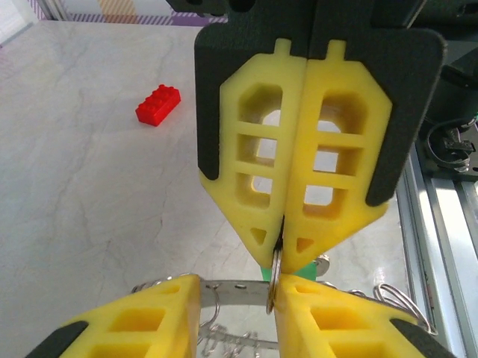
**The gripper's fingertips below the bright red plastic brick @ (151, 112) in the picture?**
Yes.

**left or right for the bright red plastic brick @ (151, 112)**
To grasp the bright red plastic brick @ (151, 112), the jaws have to slide left.

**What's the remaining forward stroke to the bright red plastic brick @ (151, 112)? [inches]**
The remaining forward travel before the fingers are even with the bright red plastic brick @ (151, 112) is 12.6 in.

